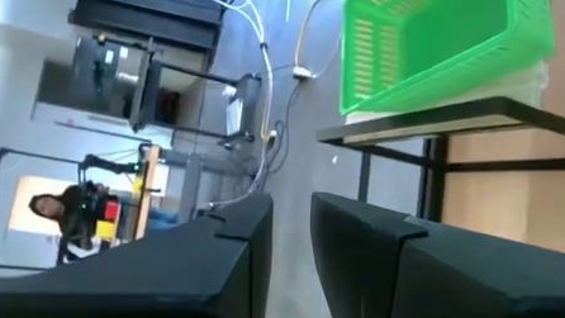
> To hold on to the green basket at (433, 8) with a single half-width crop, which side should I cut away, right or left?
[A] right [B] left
B
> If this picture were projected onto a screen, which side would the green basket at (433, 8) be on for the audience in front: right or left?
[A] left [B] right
B
